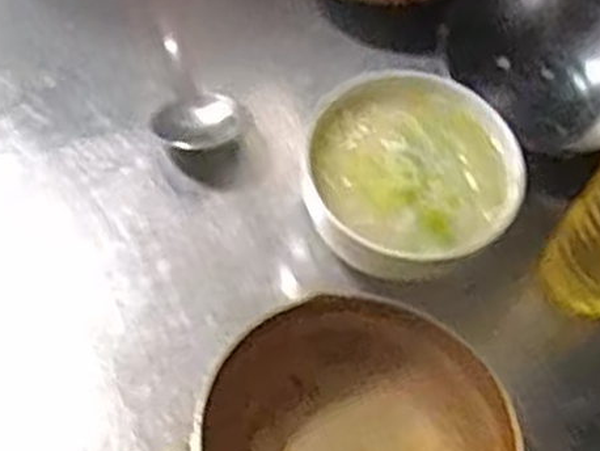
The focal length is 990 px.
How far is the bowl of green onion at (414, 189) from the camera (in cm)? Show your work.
Opposite edges: (301, 176), (527, 176)
Physical span ≈ 15.6 cm
Span in the image = 527 - 301 = 226 px
Distance from the camera = focal length * physical span / span in the image = 990 * 15.6 / 226 = 68.3 cm
